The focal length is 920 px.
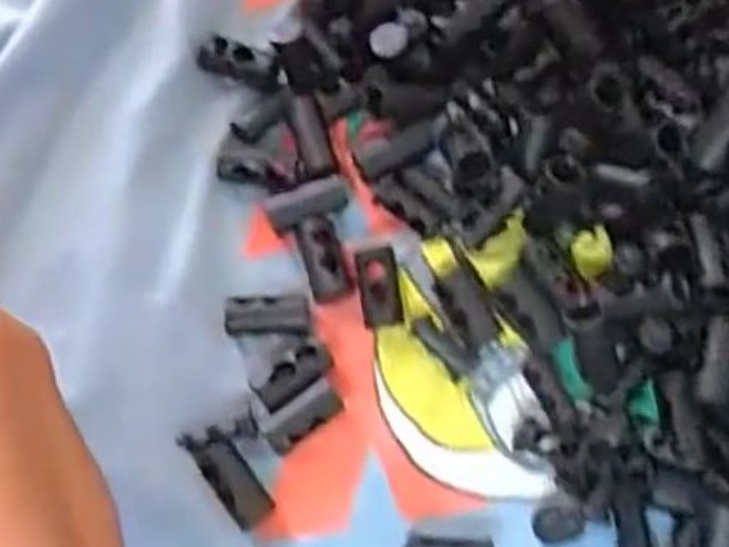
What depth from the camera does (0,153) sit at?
0.671 ft

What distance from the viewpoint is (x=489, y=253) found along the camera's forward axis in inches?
8.14

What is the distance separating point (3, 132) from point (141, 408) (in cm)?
7.0

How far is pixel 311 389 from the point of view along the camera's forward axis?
0.639 feet

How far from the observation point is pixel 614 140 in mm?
199

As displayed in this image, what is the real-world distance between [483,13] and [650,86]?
39 mm

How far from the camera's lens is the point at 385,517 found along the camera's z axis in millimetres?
193

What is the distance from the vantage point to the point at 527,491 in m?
0.197

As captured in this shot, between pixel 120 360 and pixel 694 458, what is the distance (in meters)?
0.124

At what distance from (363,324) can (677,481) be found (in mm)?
74

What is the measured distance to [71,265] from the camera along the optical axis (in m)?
0.201

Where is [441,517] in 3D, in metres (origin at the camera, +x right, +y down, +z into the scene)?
(0.016, 0.052, 0.194)

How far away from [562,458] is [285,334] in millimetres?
64

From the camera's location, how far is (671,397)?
19.6 cm

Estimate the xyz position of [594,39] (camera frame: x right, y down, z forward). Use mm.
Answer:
(49, -50, 203)

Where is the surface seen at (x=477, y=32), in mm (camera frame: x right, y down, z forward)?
(25, -53, 208)

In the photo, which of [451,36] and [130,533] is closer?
[130,533]

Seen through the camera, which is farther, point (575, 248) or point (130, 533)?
point (575, 248)

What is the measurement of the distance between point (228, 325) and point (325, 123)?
0.052 m

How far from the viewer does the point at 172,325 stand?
200 mm

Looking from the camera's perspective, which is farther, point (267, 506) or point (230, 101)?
point (230, 101)
